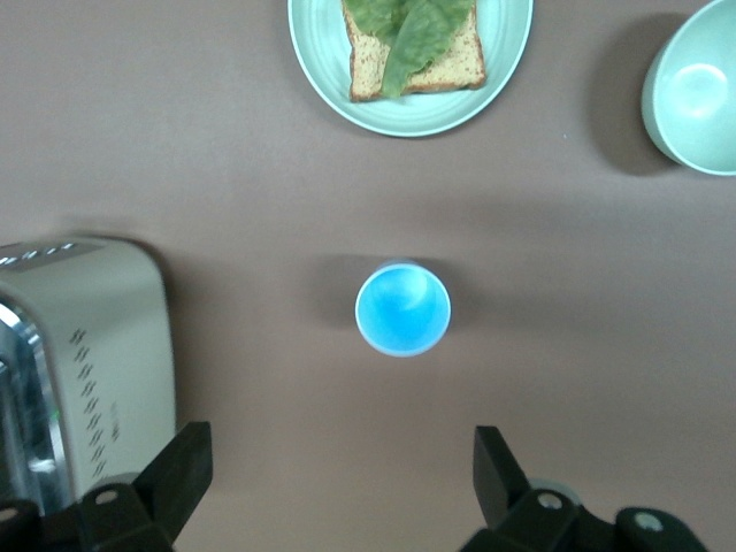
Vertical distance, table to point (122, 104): 0 centimetres
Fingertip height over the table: 28 centimetres
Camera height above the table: 43 centimetres
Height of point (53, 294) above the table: 15 centimetres
